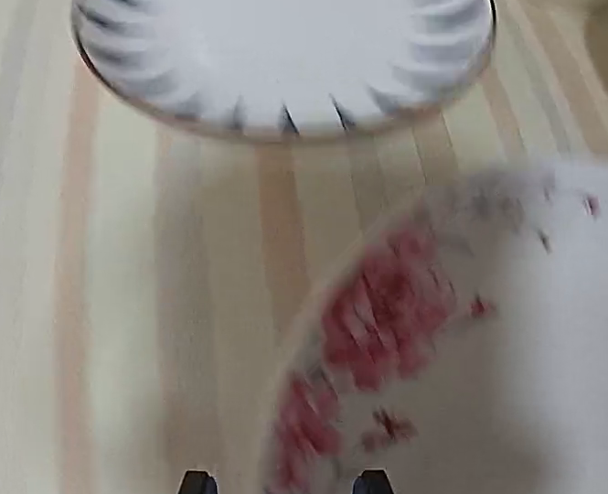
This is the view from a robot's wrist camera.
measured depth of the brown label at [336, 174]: Not visible
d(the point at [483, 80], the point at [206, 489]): 21.0 cm
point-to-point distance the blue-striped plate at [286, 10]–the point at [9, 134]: 13.7 cm
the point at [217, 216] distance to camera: 20.2 cm
